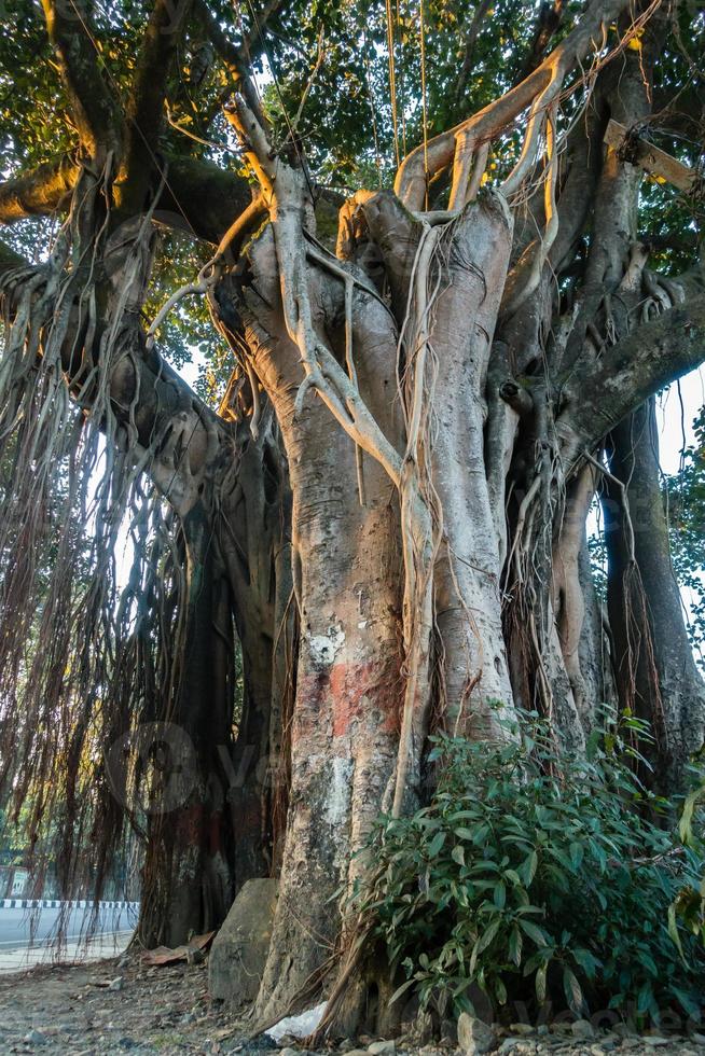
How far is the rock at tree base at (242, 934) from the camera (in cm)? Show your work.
Edge pixels: (256, 878), (227, 1005)
Physical span ≈ 38.8 cm
Span in pixels = √((256 − 227)² + (1005 − 878)²) = 130 px
Focal length ≈ 830 px
Depth = focal length × physical span ÷ span in pixels = 830 × 38.8 ÷ 130 = 247.7 cm
